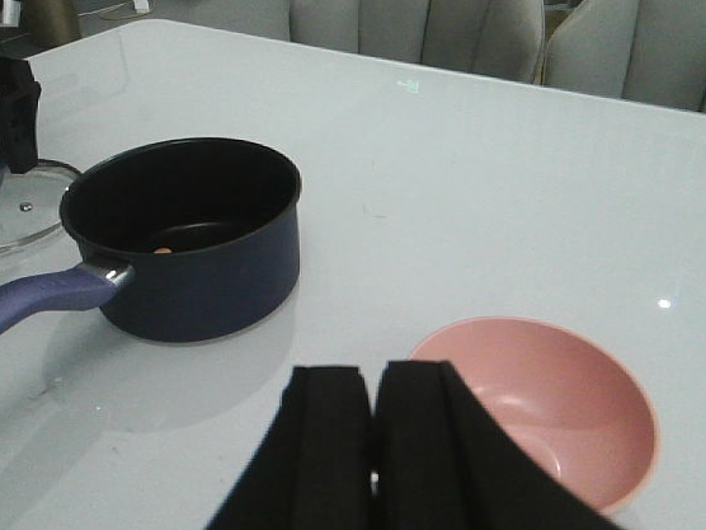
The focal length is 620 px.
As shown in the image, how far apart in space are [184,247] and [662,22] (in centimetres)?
87.6

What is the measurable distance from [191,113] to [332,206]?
0.29m

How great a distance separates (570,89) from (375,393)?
798mm

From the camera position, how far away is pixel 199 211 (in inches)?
22.10

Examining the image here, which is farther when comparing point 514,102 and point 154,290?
point 514,102

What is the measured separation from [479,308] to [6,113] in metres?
0.40

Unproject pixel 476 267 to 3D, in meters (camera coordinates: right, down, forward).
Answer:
(0.104, 0.002, 0.526)

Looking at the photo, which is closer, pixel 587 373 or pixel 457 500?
pixel 457 500

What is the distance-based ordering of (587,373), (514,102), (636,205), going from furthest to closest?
(514,102), (636,205), (587,373)

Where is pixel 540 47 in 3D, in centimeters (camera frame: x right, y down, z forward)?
(30.8, -35.7, 101.9)

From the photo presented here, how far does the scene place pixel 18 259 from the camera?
535mm

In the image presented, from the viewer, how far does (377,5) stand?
3.974ft

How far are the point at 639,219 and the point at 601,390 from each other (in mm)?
279

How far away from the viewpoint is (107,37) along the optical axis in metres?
1.05

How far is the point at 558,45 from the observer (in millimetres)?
1002

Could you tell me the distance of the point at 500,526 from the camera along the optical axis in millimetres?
72

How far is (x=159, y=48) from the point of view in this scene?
995 mm

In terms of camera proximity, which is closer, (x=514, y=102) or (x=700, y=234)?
(x=700, y=234)

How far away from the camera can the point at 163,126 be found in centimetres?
75.8

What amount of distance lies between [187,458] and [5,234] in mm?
319

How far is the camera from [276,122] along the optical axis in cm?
76.7

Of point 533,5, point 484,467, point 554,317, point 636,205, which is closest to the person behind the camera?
point 484,467

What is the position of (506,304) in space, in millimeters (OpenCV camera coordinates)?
(119, 31, 488)
